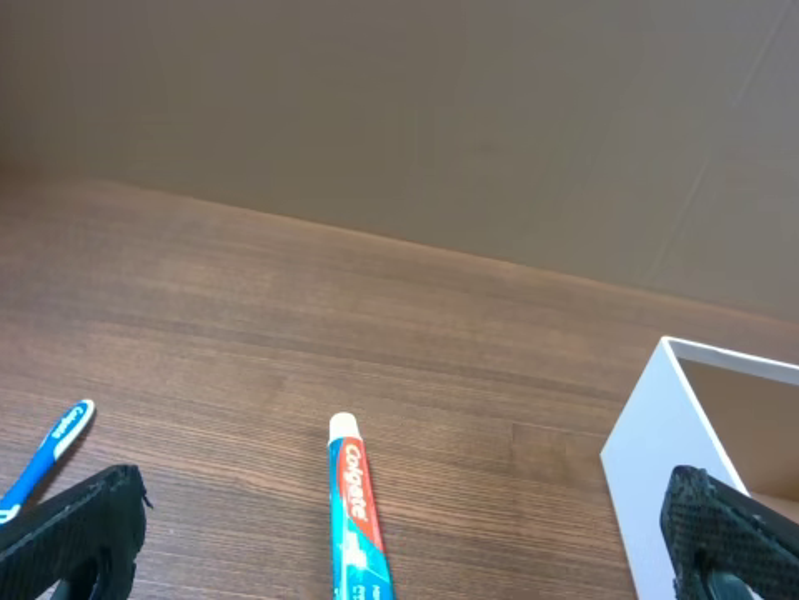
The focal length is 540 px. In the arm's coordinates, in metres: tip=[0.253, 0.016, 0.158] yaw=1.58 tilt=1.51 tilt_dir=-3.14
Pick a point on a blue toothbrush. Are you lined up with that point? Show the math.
Blue toothbrush: pixel (35, 467)
Spot straight below the gripper: below the picture
Offset right in the picture ≈ -0.158 m
Offset up in the picture ≈ 0.126 m
Picture right, in the arm's axes = (cos(yaw), sin(yaw)) = (cos(1.58), sin(1.58)) = (-0.009, 1.000)
Picture up, in the arm's axes = (-sin(yaw), cos(yaw)) = (-1.000, -0.009)
Move = offset right * picture right + offset up * picture up = -0.158 * (-0.009, 1.000) + 0.126 * (-1.000, -0.009) = (-0.125, -0.159) m
New position = tip + move = (0.253, 0.016) + (-0.125, -0.159) = (0.128, -0.143) m
Distance to move = sqrt((-0.125)^2 + (-0.159)^2) = 0.202 m
Lined up (within 0.02 m)? 0.202 >= 0.02, so no
